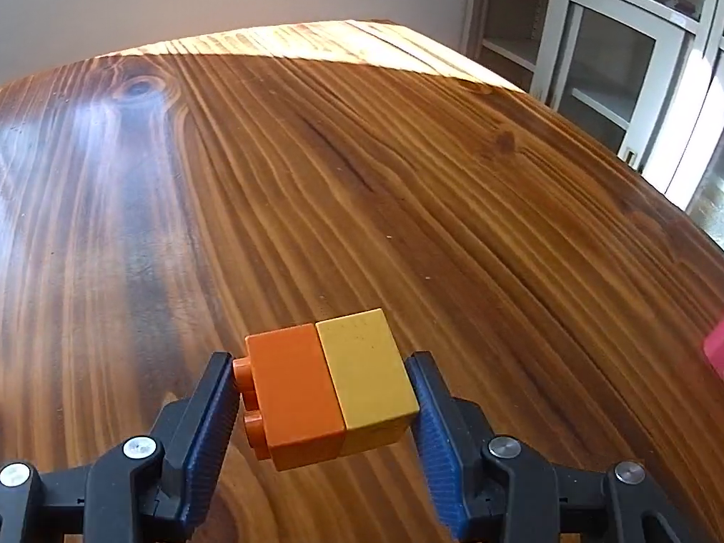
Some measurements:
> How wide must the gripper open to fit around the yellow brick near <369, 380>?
18 millimetres.
